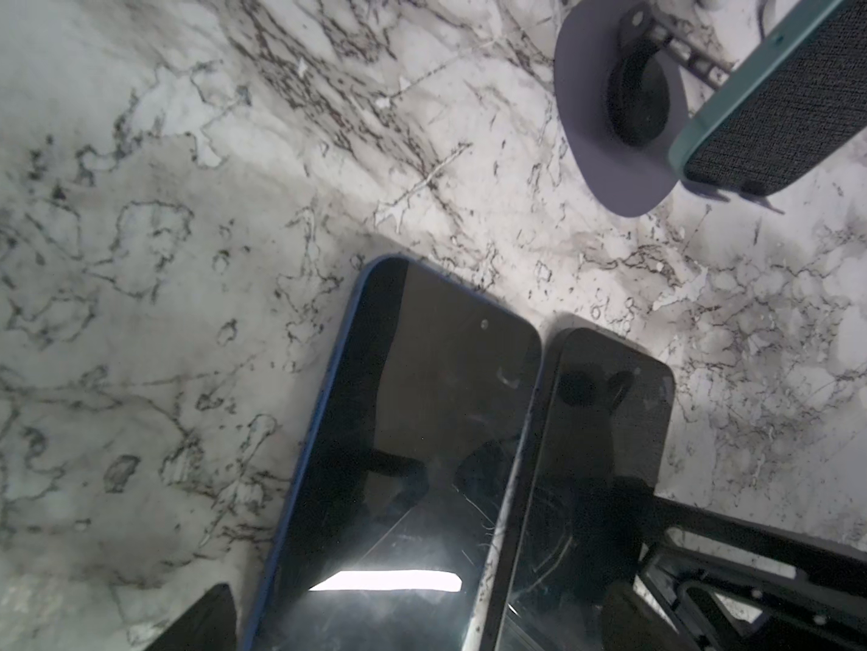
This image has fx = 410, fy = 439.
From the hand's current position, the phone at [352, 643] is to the left.
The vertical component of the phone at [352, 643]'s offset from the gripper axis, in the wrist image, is 31 mm down.
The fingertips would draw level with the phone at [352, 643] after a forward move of 13 mm.
